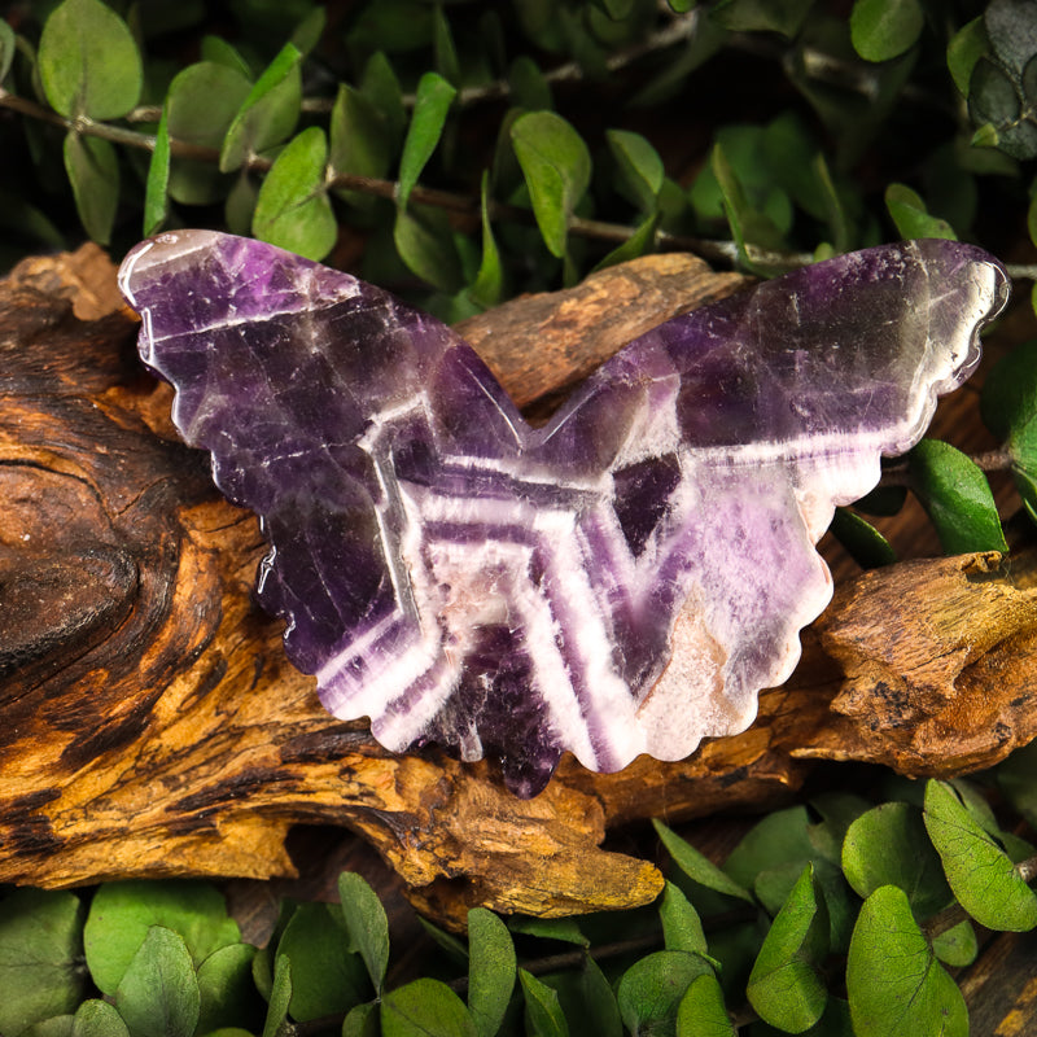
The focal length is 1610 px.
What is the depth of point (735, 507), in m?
0.196
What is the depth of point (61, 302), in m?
0.209
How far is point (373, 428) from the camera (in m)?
0.199
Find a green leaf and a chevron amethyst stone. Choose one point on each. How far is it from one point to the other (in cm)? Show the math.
Green leaf: pixel (145, 911), depth ≈ 21.1 cm
Chevron amethyst stone: pixel (568, 510), depth ≈ 19.9 cm
Offset in the image plane ≈ 7.6 cm
Depth offset = 21.1 − 19.9 = 1.2 cm
Total distance = √(offset in the image plane² + depth offset²) = √(7.6² + 1.2²) = 7.7 cm
